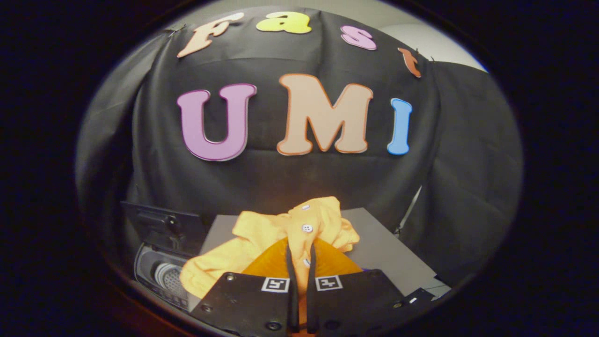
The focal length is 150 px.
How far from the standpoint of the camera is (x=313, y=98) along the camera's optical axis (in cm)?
42.7

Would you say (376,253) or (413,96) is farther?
(413,96)

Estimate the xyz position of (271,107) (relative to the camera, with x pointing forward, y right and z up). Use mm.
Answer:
(428, -100, 240)

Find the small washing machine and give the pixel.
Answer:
(164, 276)

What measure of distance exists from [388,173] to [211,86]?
2.662ft

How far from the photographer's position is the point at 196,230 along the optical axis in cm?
30.8

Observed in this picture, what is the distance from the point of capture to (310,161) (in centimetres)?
53.1

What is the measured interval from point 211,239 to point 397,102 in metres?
0.791

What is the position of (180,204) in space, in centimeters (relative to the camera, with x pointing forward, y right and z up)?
(49.4, -53.1, -14.7)

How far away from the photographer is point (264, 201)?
1.866 feet

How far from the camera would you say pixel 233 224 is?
28.3cm

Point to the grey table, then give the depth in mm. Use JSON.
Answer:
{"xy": [383, 248], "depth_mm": 223}

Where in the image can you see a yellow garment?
(261, 243)

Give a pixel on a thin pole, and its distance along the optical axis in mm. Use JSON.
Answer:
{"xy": [408, 211], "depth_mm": 863}

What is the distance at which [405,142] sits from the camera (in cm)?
57.0

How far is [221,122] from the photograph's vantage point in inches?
16.74

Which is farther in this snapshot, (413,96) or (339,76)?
(413,96)

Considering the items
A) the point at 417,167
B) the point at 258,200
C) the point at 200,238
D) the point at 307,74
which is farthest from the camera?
the point at 417,167

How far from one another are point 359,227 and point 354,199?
36.4cm

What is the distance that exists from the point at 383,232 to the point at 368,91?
52.0cm

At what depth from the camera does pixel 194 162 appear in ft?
1.527
